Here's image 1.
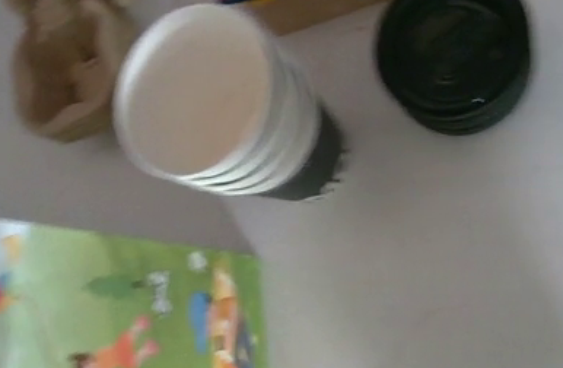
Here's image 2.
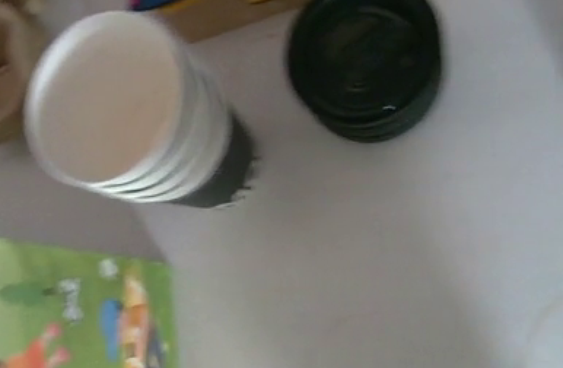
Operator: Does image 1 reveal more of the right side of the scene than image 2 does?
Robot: No.
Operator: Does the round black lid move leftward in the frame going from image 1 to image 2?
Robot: Yes.
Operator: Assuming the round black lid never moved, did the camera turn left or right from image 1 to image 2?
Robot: Right.
